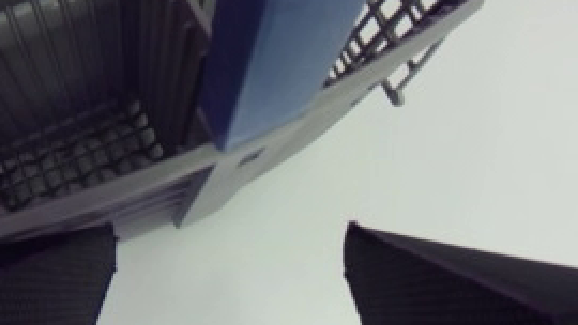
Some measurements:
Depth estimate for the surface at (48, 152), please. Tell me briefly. I'd estimate 0.184 meters.
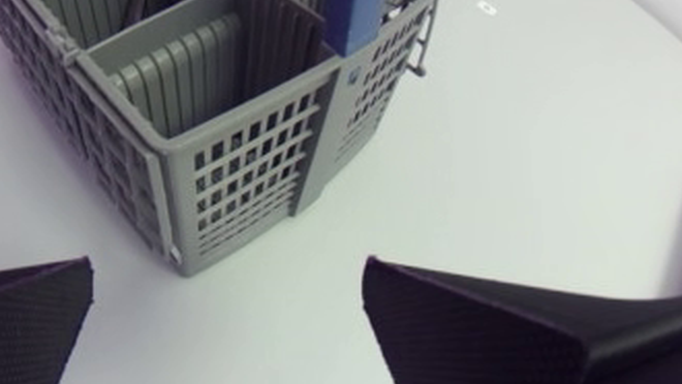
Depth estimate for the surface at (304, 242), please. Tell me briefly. I'd estimate 0.242 meters.
